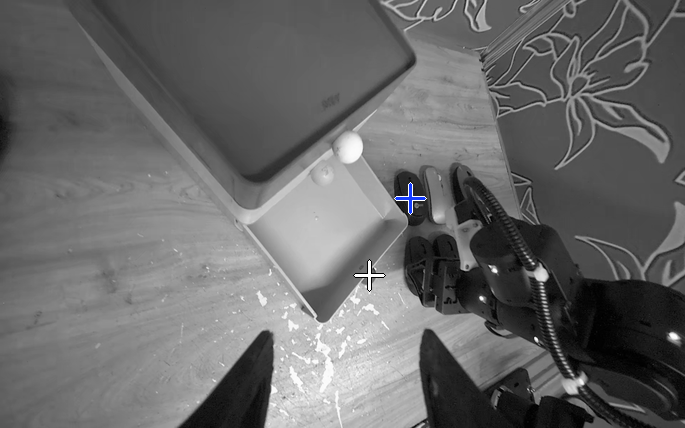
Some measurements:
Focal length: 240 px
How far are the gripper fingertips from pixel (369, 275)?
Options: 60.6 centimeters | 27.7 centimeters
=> 27.7 centimeters
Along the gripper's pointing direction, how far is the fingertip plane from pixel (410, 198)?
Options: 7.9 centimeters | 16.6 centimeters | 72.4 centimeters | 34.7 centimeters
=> 34.7 centimeters
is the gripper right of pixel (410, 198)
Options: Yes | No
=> No
